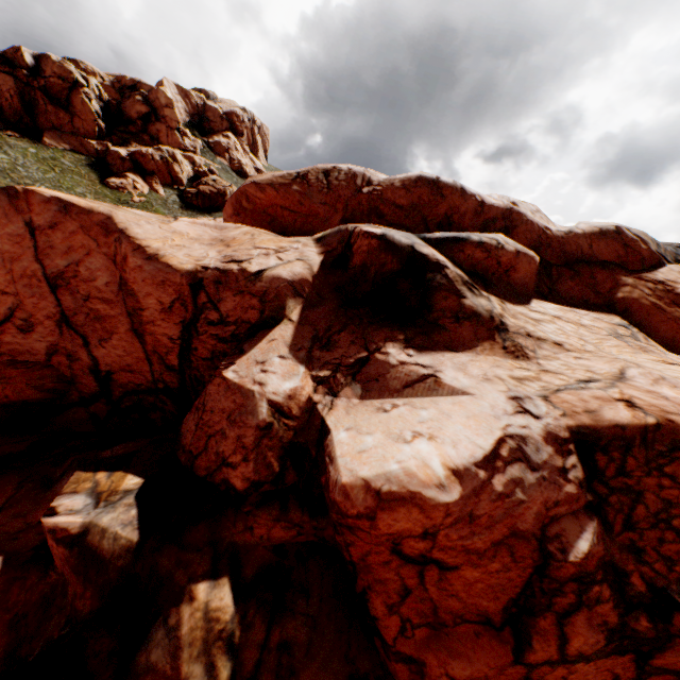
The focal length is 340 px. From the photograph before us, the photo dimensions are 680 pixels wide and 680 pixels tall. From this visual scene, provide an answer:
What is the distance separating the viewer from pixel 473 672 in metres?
8.58

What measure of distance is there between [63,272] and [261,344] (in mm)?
10780

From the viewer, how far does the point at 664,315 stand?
18.9 meters

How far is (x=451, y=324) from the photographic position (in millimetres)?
15047

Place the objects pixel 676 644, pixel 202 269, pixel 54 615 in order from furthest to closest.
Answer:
pixel 202 269
pixel 54 615
pixel 676 644

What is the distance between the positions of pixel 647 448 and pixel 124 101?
83.3 m

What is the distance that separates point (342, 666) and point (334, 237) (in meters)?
17.6

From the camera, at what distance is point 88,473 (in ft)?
37.4

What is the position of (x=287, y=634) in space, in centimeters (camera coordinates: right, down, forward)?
(-142, 799, 921)

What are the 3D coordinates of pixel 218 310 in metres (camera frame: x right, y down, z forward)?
(-5.51, -1.32, 15.40)

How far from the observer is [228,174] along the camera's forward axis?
69.6 metres

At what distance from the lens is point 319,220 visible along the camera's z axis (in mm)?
23312

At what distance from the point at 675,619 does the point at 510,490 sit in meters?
4.59

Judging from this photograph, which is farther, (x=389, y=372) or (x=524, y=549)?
(x=389, y=372)

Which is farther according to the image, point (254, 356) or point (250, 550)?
point (254, 356)

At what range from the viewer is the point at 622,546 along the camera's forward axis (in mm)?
8664

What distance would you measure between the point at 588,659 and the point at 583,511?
132 inches

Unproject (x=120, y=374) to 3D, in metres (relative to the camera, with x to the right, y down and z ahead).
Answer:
(-10.63, 1.67, 16.47)

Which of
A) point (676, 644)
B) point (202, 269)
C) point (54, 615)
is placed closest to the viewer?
point (676, 644)

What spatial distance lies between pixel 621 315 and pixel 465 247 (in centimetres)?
1001

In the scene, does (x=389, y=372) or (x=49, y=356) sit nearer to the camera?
(x=389, y=372)

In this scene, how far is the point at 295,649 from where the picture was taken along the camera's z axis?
9055mm

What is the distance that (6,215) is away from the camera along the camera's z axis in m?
15.7
